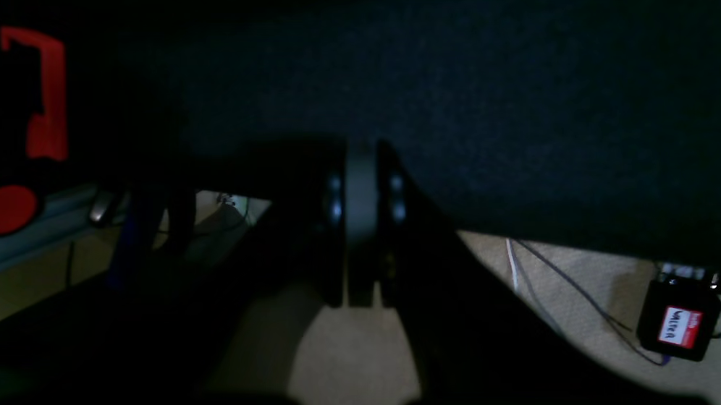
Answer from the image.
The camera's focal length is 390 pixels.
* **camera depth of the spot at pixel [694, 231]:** 9 cm
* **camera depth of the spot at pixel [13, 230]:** 17 cm
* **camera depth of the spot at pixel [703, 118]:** 9 cm
